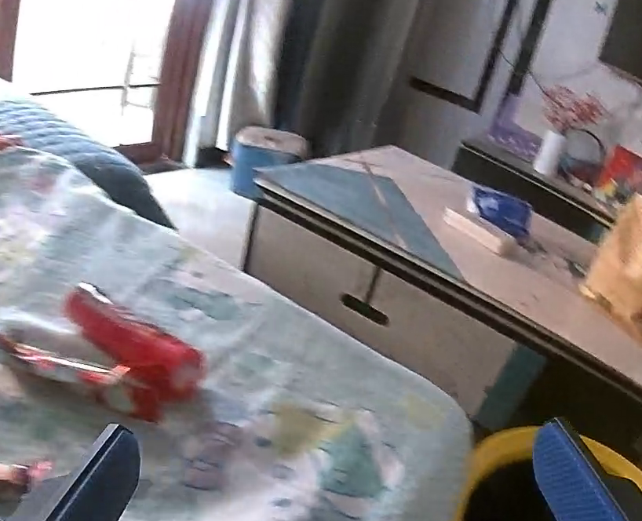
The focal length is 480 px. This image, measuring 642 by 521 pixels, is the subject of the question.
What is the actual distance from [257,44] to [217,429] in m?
1.867

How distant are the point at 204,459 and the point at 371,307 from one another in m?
0.720

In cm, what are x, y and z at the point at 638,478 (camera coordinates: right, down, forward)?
(29.8, 19.8, 34.6)

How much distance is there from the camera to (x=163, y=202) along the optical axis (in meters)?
1.781

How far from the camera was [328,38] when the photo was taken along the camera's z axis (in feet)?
7.016

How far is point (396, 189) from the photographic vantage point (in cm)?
113.7

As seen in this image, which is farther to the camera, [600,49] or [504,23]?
[504,23]

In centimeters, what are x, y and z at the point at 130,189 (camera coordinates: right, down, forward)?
(-33.3, -12.8, 79.8)

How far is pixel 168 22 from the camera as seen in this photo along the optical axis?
1.781 meters

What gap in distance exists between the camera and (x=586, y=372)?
0.703 metres

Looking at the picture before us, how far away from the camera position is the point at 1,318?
26.2 centimetres

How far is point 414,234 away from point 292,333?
0.639m

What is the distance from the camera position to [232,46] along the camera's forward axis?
1847 mm

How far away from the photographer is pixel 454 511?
24.0 cm

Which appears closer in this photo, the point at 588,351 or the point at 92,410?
the point at 92,410

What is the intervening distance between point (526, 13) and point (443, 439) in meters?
2.384

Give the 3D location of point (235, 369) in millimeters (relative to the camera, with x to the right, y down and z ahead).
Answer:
(-52, 66, 287)

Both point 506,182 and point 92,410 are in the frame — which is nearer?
point 92,410

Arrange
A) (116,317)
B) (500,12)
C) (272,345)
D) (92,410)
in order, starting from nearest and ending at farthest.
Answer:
(92,410)
(116,317)
(272,345)
(500,12)

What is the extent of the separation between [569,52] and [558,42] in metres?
0.073

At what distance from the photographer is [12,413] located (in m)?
0.205

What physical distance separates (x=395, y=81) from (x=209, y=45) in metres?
0.912

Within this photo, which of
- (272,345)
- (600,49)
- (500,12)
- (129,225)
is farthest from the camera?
(500,12)
